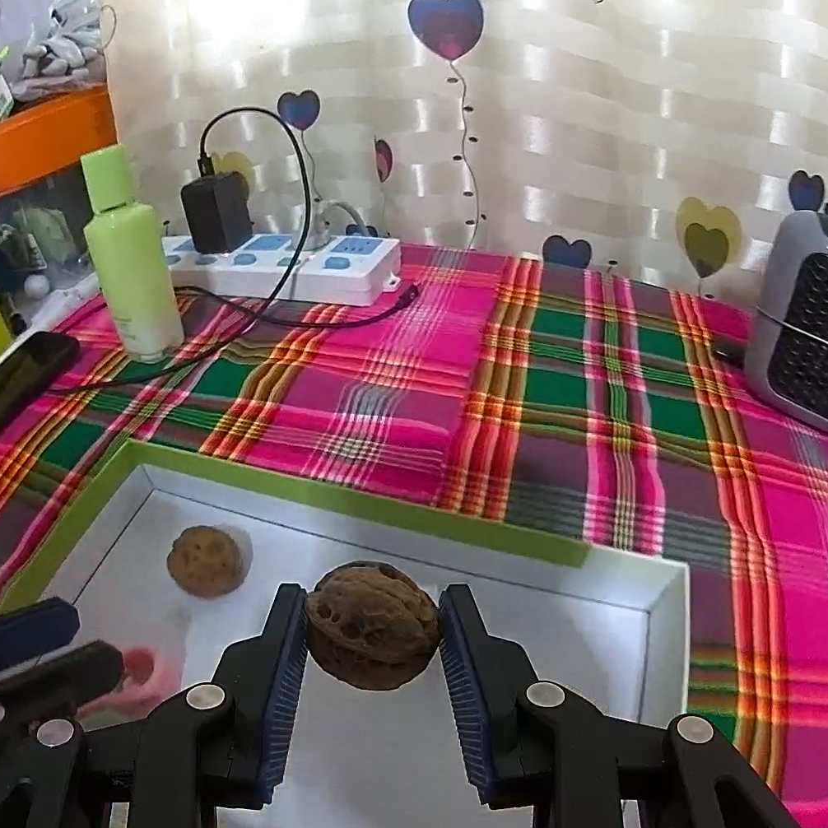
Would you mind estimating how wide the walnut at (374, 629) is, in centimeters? 2.9 cm
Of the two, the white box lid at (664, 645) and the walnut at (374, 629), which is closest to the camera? the walnut
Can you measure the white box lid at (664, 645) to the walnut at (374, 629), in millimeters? 115 mm
